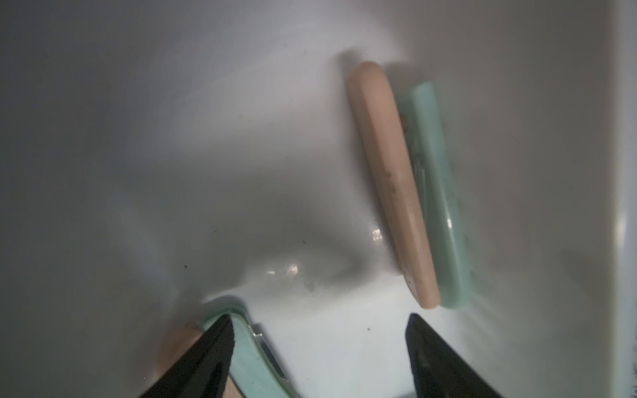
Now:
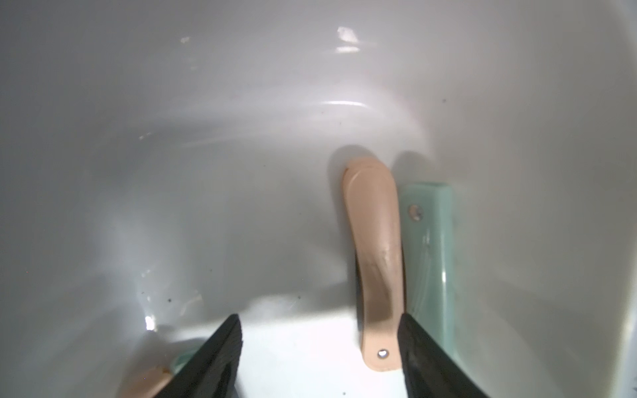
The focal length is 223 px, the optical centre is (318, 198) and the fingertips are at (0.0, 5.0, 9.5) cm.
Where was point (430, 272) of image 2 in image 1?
[427, 184]
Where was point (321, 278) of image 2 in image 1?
[326, 214]
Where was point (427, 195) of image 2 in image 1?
[406, 100]
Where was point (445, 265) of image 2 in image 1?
[440, 172]
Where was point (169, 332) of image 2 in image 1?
[191, 296]
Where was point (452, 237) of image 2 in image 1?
[443, 139]
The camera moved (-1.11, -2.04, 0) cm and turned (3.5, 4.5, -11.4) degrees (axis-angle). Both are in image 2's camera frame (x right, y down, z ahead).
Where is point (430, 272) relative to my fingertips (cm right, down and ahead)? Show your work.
Match in image 1: (427, 184)
Lens distortion: small, but non-square pixels can throw off triangulation
Estimated depth ≈ 9.5 cm
Right of the camera ≈ 4.8 cm
Down from the camera ≈ 3.0 cm
From the fingertips = (right, down, depth) - fingertips = (4.8, 3.0, 9.5) - (0.0, 5.0, 9.5) = (4.8, -2.0, 0.0) cm
Between the fingers? no
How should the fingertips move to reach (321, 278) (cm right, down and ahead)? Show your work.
Match in image 1: (326, 214)
Lens distortion: small, but non-square pixels can throw off triangulation
Estimated depth ≈ 10.6 cm
Right of the camera ≈ 0.2 cm
Down from the camera ≈ 3.6 cm
From the fingertips = (right, down, depth) - fingertips = (0.2, 3.6, 10.6) - (0.0, 5.0, 9.5) = (0.2, -1.4, 1.1) cm
Between the fingers? no
